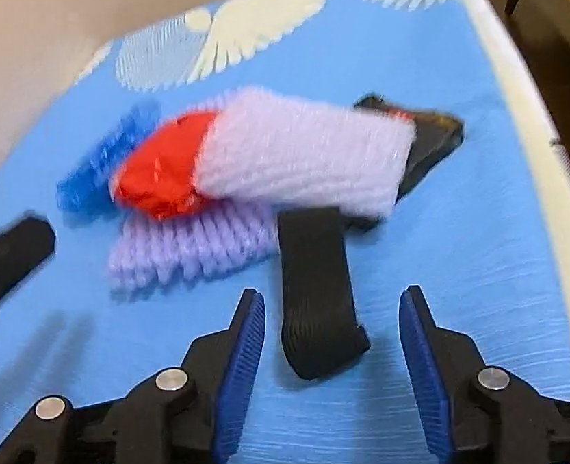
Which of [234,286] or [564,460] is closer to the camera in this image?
[564,460]

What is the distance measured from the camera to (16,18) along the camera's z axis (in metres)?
0.37

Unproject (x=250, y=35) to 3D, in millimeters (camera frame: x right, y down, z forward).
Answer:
(-37, -187, 374)

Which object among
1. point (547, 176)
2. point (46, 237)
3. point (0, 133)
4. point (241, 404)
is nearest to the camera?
point (241, 404)

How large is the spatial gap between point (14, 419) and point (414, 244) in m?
0.21

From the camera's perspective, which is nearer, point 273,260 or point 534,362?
point 534,362

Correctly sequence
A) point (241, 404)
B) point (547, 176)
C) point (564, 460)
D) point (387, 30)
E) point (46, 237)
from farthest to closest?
1. point (387, 30)
2. point (547, 176)
3. point (46, 237)
4. point (241, 404)
5. point (564, 460)

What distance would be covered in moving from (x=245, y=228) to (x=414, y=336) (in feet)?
0.34

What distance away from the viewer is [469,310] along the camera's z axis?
0.14 metres

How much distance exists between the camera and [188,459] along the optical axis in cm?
6.8

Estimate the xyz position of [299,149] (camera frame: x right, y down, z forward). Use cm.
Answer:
(0.6, -3.4, 17.3)

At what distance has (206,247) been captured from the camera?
18.3cm

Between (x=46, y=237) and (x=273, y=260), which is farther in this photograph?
(x=273, y=260)

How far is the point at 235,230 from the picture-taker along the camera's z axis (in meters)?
0.18

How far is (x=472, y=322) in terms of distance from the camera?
0.13 metres

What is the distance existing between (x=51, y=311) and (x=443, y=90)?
10.14 inches

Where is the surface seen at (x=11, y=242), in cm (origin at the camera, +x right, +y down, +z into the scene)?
(-9.3, 0.5, 12.2)

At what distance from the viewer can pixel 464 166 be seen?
0.18 meters

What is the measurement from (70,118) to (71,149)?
7.1 cm

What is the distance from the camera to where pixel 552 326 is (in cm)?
11.6

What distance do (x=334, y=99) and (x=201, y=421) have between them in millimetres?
220

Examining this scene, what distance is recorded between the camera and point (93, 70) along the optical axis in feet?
1.52

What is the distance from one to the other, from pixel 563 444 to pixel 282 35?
14.33 inches
